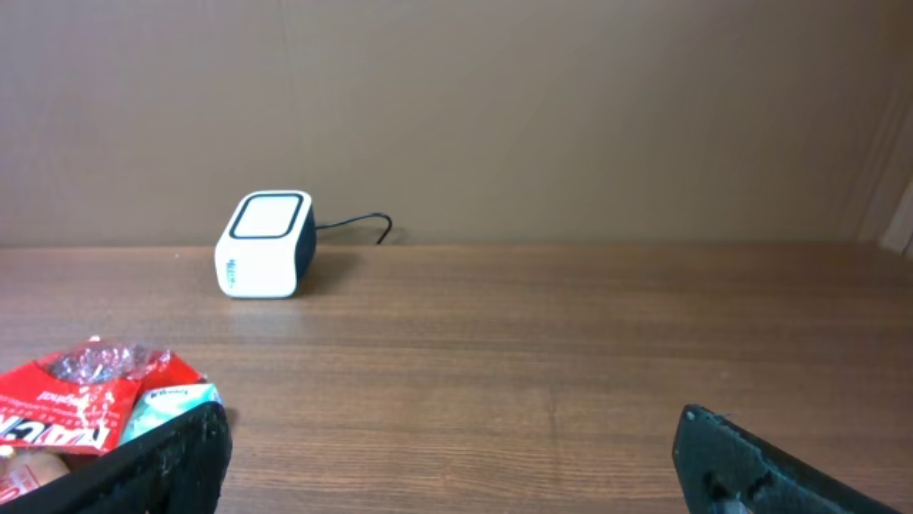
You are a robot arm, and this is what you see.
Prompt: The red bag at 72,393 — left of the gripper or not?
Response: yep

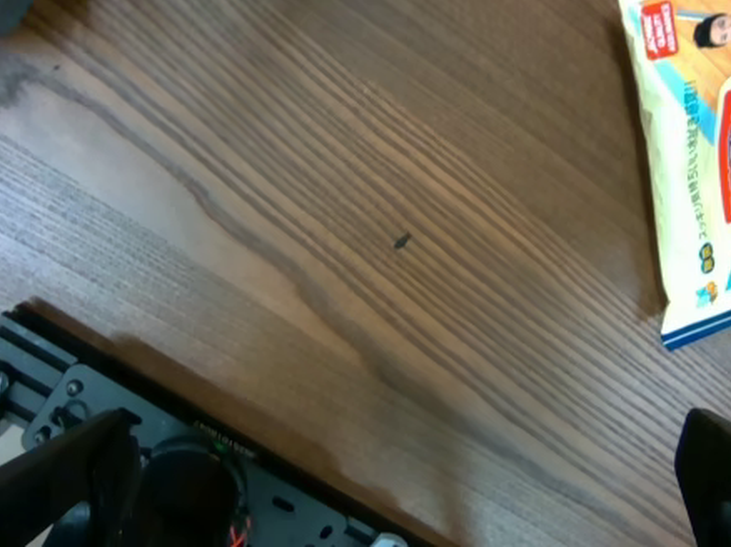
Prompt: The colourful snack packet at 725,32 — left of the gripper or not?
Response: nope

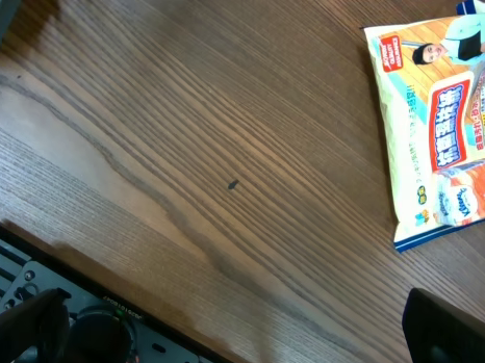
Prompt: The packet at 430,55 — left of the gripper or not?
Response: nope

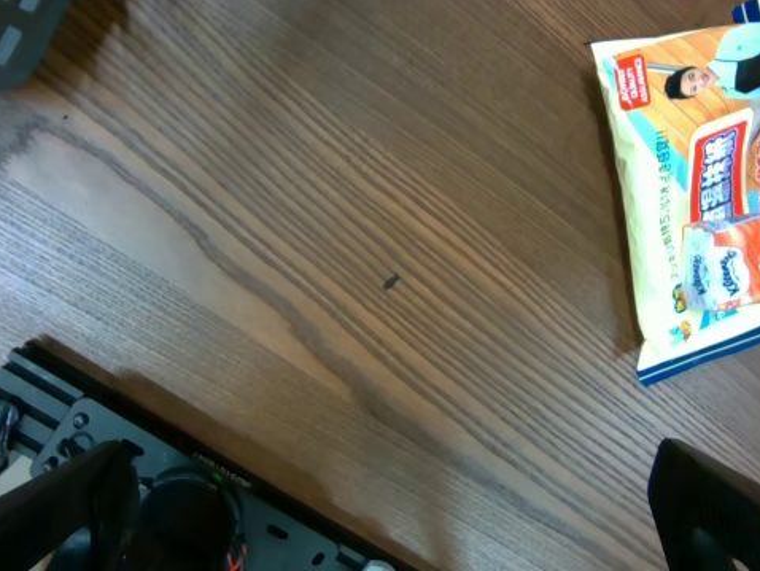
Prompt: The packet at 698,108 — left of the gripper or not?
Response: nope

